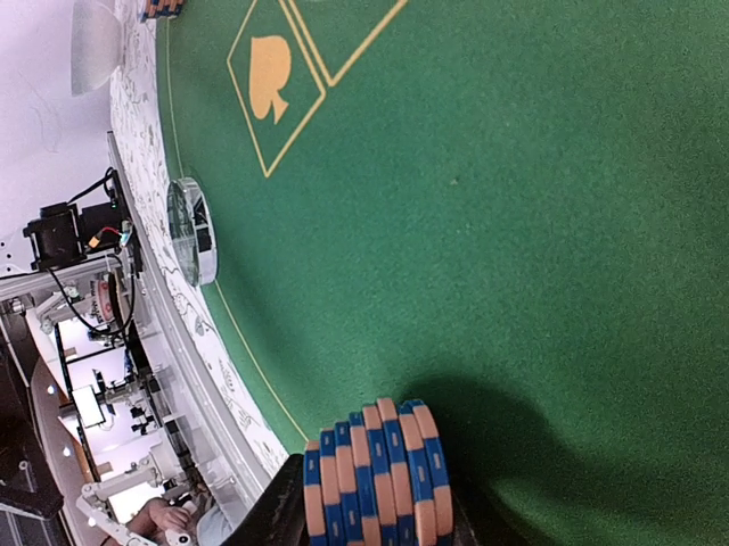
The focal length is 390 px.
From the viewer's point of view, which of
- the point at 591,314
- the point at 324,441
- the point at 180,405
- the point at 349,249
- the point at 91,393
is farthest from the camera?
the point at 91,393

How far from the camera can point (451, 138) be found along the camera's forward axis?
6.7cm

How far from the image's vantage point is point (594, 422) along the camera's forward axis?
0.06 meters

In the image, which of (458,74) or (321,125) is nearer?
(458,74)

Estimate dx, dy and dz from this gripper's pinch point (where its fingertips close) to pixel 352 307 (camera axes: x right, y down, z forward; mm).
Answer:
(-5, -42, 12)

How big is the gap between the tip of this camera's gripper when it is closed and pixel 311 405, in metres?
0.05

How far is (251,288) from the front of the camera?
0.516ft

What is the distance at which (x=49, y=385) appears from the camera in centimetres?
331.4

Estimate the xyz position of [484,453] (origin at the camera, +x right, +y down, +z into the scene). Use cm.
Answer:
(2.7, 4.2, 8.0)

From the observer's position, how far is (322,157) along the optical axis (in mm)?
98

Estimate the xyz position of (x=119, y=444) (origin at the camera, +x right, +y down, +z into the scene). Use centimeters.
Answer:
(-248.8, 174.8, 309.0)

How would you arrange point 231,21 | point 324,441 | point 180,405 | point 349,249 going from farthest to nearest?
point 180,405 → point 231,21 → point 349,249 → point 324,441

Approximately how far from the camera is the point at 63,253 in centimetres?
41.5

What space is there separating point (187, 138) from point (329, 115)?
127 millimetres

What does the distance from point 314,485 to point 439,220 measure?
5.8 cm

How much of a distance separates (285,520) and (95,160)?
77.6 centimetres

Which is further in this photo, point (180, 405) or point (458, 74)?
point (180, 405)

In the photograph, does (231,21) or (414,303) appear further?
(231,21)

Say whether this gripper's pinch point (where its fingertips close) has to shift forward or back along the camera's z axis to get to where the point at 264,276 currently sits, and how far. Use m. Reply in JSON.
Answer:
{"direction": "forward", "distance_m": 0.050}

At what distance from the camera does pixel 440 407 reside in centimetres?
8.8

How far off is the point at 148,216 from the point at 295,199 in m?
0.30

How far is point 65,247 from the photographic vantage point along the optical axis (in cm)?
41.8

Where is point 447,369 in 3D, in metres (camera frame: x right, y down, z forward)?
(0.018, 0.022, 0.083)

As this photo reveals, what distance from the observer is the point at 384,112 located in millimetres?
78

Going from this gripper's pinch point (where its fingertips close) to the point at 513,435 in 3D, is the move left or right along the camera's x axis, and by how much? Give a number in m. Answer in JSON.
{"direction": "right", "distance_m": 0.029}

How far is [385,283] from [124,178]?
480 mm
